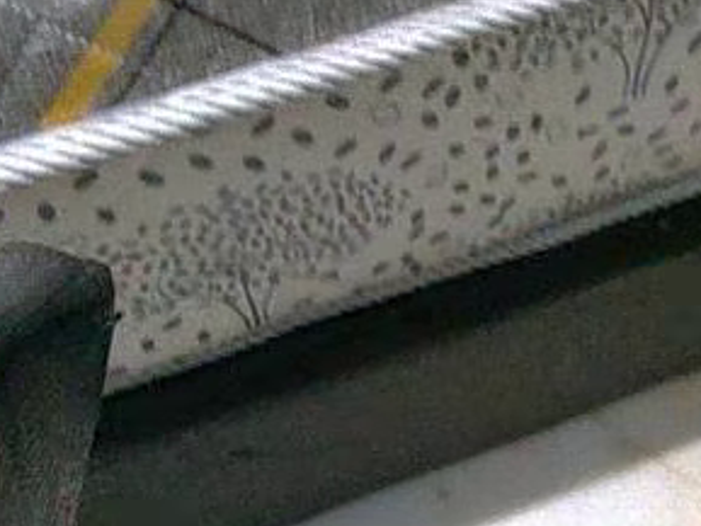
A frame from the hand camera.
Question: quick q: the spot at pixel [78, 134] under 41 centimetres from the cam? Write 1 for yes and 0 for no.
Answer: 1

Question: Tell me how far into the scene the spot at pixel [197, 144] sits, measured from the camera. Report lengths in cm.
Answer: The spot at pixel [197, 144] sits about 26.5 centimetres away.

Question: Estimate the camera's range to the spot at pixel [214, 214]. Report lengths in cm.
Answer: 29.0 centimetres, roughly.

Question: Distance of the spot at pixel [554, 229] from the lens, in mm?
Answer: Looks like 379 millimetres.

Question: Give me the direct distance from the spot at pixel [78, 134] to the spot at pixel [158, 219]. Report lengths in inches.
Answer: They're about 1.8 inches apart.

